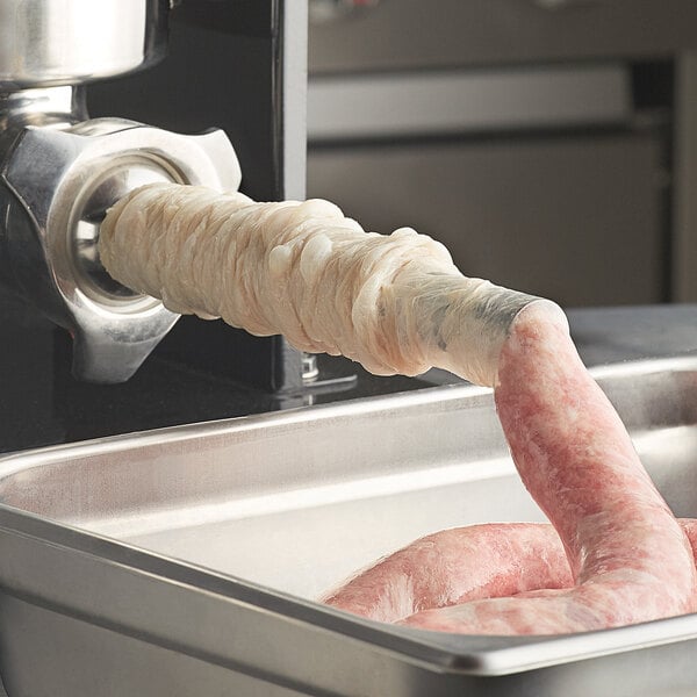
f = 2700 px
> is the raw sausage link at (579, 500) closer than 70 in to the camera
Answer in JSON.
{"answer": true}
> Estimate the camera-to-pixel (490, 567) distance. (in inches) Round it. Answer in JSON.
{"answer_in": 41}
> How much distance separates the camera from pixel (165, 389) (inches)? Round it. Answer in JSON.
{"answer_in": 52}
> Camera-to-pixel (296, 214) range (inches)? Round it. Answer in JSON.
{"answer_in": 45}
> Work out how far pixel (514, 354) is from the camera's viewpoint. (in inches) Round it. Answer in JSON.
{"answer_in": 39}
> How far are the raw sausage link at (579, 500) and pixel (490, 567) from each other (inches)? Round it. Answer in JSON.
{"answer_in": 4}
